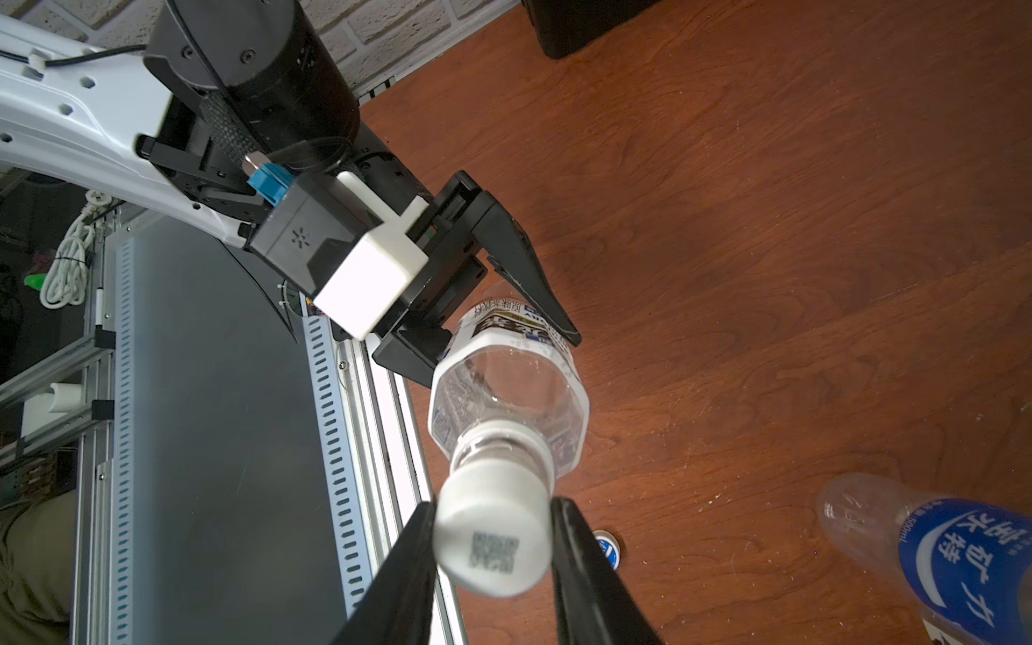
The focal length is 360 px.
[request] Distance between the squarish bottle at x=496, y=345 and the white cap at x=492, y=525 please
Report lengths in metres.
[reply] Approximately 0.063m.
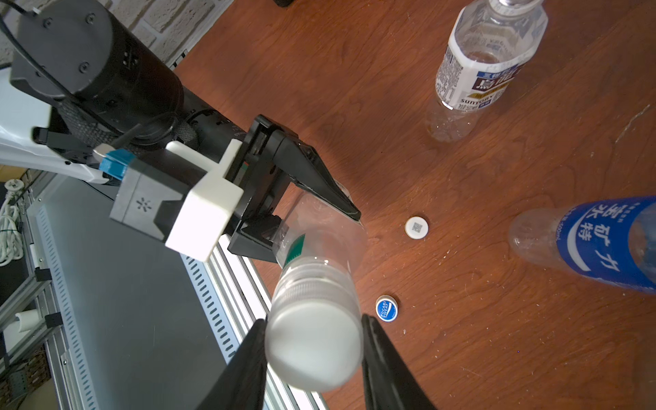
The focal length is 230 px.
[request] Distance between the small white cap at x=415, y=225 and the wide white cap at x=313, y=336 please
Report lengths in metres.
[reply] Approximately 0.286m.
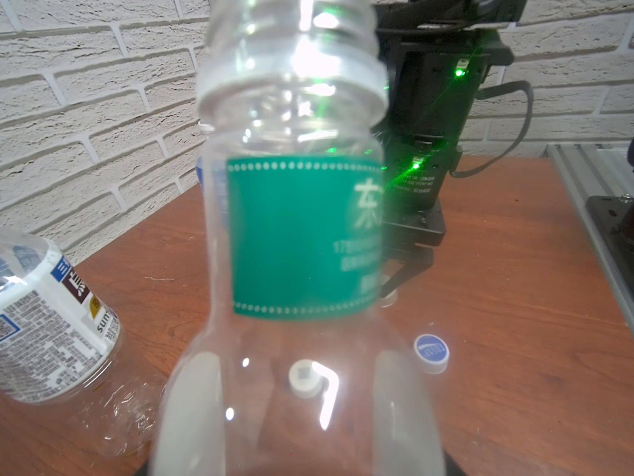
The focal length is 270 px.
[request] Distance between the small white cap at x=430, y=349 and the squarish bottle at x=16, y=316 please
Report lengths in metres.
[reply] Approximately 0.289m.
